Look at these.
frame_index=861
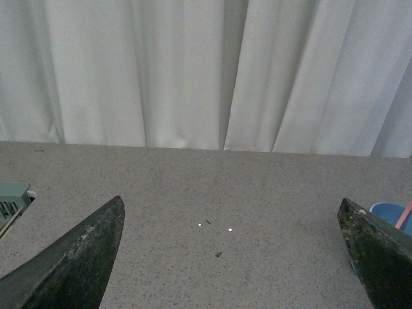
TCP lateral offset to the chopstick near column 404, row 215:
27cm to the right
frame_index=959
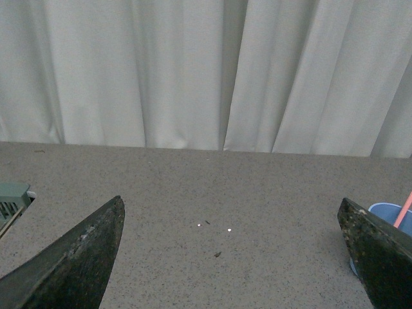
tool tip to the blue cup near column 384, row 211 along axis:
21cm
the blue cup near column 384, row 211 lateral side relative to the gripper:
right
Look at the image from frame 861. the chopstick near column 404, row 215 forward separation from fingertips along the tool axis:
19cm
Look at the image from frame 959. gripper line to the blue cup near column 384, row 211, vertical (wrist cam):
19cm down
